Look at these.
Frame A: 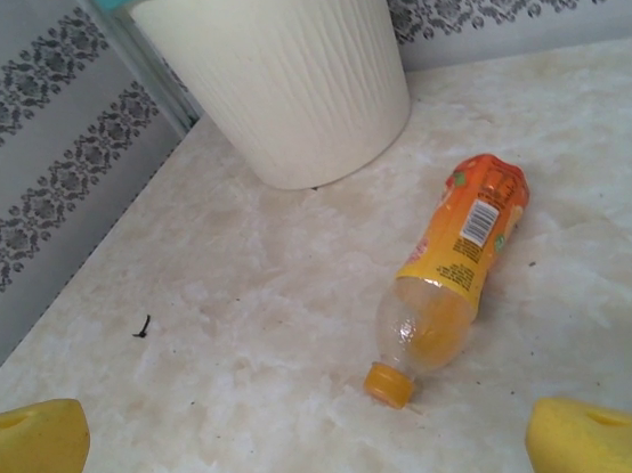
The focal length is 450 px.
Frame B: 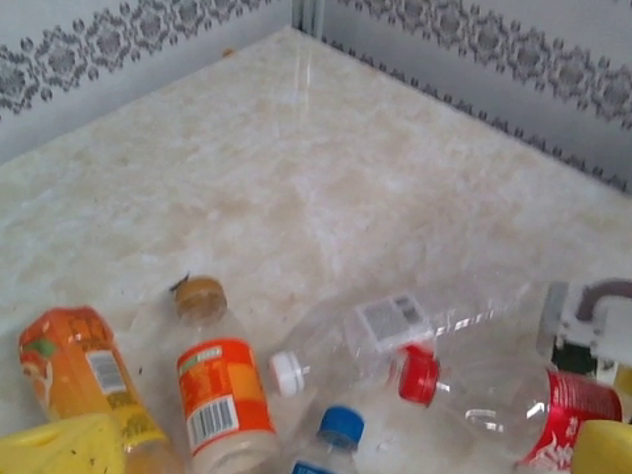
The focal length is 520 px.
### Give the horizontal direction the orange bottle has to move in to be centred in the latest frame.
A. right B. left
A

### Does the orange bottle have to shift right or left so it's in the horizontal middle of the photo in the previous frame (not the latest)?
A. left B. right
A

